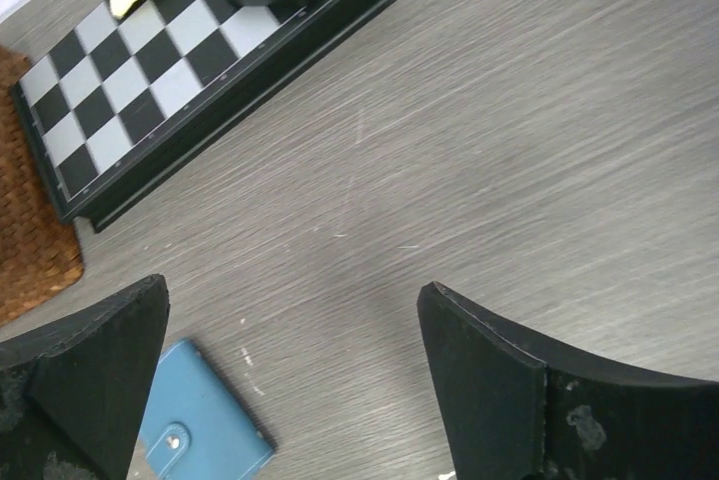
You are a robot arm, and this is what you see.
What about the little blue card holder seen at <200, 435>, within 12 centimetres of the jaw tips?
Nope
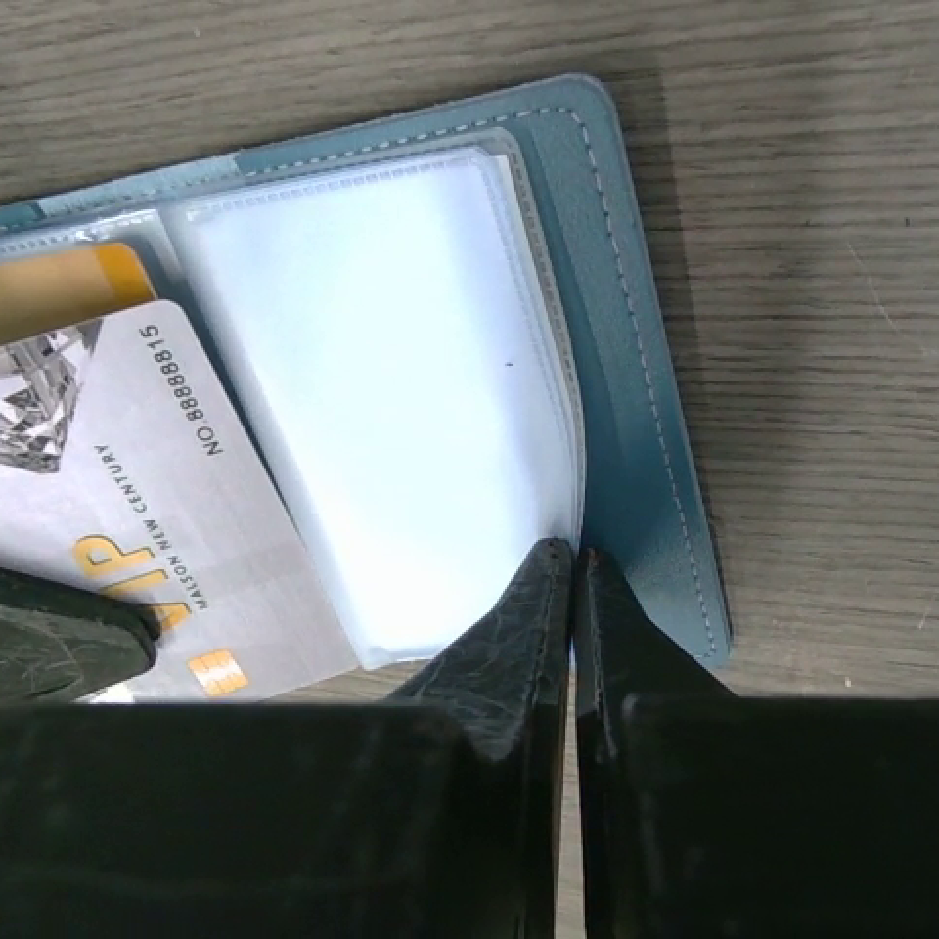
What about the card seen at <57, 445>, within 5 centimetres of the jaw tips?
Nope
